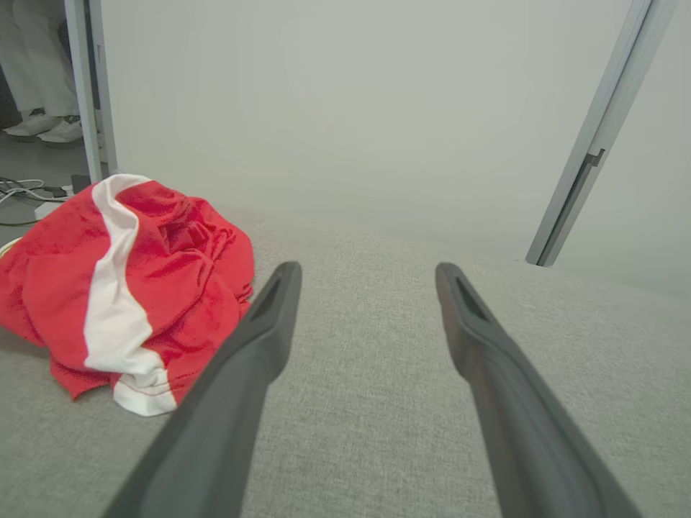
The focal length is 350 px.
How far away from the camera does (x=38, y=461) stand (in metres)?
0.188

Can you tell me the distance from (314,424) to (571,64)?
2.297 feet

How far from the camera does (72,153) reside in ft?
5.105

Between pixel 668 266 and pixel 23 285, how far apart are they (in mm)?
1003

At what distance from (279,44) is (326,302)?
0.577 metres

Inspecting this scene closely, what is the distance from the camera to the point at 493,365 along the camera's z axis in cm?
6.7

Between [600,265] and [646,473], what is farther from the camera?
[600,265]

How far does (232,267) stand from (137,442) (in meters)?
0.160

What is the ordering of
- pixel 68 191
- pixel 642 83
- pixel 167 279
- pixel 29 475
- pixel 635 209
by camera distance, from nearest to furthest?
1. pixel 29 475
2. pixel 167 279
3. pixel 642 83
4. pixel 635 209
5. pixel 68 191

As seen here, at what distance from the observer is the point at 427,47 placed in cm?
61.0

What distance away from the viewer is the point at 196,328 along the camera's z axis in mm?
248

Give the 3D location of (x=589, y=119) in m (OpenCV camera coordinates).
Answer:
(0.450, -0.258, 0.598)

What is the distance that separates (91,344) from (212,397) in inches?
8.24

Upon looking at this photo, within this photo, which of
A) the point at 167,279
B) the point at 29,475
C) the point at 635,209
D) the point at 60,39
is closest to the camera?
the point at 29,475

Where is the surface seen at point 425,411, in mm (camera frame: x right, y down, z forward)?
(53, 101, 229)

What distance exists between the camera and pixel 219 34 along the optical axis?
68.1 cm

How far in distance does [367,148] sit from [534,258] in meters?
0.436

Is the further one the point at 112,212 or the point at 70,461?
the point at 112,212

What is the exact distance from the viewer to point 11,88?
5.125 ft

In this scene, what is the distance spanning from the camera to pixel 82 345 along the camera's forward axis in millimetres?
227

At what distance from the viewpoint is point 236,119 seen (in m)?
0.751

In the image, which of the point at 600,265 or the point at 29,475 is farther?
the point at 600,265

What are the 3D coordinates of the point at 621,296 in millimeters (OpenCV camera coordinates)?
(337, 47, 397)
